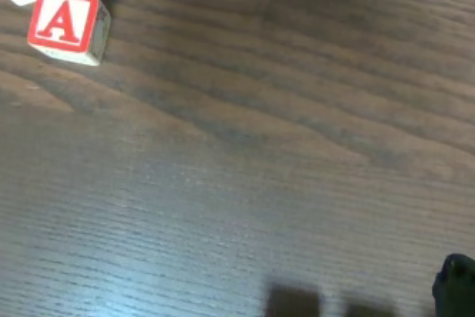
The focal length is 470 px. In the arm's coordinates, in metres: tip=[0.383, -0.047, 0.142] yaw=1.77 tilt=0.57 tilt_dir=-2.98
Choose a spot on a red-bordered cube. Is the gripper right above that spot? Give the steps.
Red-bordered cube: pixel (72, 19)
Spot straight below the gripper: (198, 213)
Gap right in the image ≈ -0.063 m
Gap up in the image ≈ 0.094 m
Image right, in the arm's axes = (cos(yaw), sin(yaw)) = (cos(1.77), sin(1.77)) = (-0.198, 0.980)
Image up, in the arm's axes = (-sin(yaw), cos(yaw)) = (-0.980, -0.198)
Move = gap right × image right + gap up × image up = -0.063 × (-0.198, 0.980) + 0.094 × (-0.980, -0.198) = (-0.080, -0.080) m
New position = tip + move = (0.383, -0.047) + (-0.080, -0.080) = (0.303, -0.127) m
Distance to move = √((-0.080)² + (-0.080)²) = 0.113 m
Lined up (within 0.02 m)? 0.113 ≥ 0.02, so no
